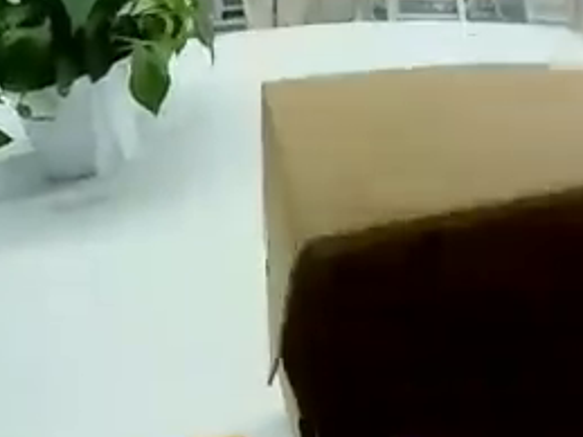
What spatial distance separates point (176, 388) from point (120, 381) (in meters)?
0.044

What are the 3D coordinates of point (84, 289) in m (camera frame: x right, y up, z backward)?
(-0.182, -0.061, -0.386)

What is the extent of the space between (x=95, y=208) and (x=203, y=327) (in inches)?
8.71

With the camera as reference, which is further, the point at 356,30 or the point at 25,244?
the point at 356,30

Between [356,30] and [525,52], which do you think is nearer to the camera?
[525,52]

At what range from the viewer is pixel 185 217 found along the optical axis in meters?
0.462

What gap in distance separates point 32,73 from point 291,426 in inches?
15.17

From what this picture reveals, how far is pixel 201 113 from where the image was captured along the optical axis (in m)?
0.659

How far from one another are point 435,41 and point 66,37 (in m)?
0.755

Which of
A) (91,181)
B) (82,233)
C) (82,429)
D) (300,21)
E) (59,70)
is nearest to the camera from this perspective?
(82,429)

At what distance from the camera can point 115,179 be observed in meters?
0.530

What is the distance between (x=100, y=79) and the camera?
1.538 feet

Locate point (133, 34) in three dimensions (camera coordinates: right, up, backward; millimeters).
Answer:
(-170, 196, -462)

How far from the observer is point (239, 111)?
0.654 metres

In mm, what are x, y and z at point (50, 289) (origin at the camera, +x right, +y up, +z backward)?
(-218, -63, -387)

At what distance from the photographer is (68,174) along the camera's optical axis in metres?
0.538

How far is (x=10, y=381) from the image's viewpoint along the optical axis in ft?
1.002

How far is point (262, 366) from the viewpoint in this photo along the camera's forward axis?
1.042ft

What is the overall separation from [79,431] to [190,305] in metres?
0.134

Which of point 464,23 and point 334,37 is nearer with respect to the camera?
point 334,37

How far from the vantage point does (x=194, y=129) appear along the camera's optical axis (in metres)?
0.620

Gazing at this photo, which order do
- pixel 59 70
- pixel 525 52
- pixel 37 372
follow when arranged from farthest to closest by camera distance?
1. pixel 525 52
2. pixel 59 70
3. pixel 37 372

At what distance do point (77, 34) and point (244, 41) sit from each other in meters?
0.587
